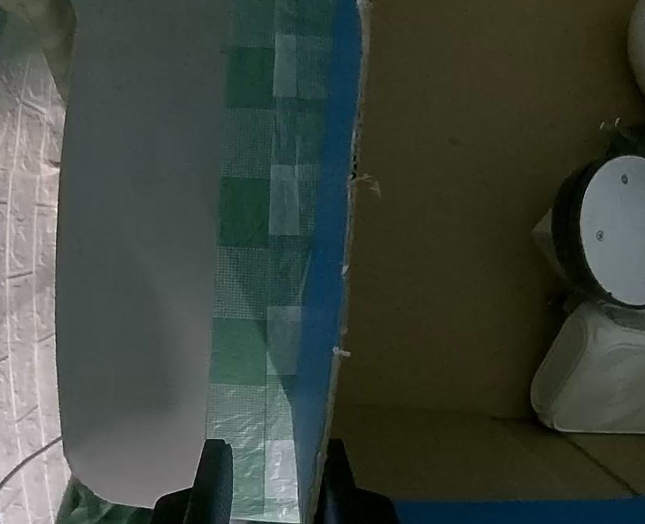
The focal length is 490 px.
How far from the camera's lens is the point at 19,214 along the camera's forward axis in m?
0.524

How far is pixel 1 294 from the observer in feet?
1.631

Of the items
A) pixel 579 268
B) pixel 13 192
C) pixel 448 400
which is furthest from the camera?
pixel 13 192

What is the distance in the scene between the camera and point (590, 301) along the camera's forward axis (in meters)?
0.178

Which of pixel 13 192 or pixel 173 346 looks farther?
pixel 13 192

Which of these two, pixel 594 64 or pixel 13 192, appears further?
pixel 13 192

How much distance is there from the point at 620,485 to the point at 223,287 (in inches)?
7.13

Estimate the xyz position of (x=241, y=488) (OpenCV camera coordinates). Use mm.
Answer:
(-35, 103, 202)

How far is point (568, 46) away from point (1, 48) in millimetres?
553

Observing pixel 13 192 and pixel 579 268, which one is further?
pixel 13 192

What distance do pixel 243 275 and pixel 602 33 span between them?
22.1 centimetres

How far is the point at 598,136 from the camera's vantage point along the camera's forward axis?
0.204 meters

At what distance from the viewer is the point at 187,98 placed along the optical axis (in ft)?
0.634

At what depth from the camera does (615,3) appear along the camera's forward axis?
0.664ft

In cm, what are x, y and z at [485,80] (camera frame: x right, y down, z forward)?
(7.4, -8.2, 19.9)

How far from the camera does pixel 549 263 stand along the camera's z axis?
0.202 metres

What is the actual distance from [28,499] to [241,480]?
56.6 cm

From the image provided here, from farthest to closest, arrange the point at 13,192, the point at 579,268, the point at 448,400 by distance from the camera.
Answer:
the point at 13,192 → the point at 448,400 → the point at 579,268

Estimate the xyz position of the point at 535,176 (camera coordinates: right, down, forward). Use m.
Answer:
(0.096, -0.040, 0.203)

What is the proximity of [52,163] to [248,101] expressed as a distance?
52.4 cm

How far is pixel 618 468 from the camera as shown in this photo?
160 millimetres

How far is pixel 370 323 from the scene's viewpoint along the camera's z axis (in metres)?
0.200

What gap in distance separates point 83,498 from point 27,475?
0.499ft
